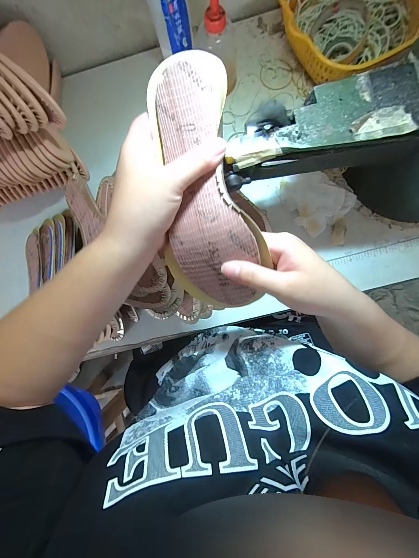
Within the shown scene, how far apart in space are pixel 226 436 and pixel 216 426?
0.01 meters

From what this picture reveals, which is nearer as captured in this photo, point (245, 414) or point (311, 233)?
point (245, 414)

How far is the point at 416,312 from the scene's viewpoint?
109.6 cm

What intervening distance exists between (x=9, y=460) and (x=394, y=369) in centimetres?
37.5

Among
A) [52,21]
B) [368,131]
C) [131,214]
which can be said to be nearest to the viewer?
[131,214]

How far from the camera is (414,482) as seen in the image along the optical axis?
0.516 feet

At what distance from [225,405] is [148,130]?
25.2cm

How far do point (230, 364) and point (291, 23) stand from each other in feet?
1.55

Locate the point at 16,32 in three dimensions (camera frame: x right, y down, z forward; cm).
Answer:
(-31.5, -40.3, 41.4)

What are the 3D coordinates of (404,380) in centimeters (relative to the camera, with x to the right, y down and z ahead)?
(22.0, 11.5, 28.7)

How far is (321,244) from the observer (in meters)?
0.43

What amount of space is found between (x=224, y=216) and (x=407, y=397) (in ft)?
0.70

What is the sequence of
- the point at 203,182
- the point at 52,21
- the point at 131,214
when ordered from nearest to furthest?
the point at 131,214
the point at 203,182
the point at 52,21

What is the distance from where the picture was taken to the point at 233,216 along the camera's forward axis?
22.3 centimetres

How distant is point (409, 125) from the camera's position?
247 millimetres

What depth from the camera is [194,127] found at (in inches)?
8.72

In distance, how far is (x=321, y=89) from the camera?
25.7cm

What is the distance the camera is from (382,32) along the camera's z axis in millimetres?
371

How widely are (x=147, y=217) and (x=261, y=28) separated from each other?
1.576ft

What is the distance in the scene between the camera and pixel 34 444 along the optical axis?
8.50 inches

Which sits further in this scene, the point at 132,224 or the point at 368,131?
the point at 368,131

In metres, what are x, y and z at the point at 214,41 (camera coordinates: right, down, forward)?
(0.007, -0.344, 0.367)

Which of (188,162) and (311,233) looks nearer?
(188,162)
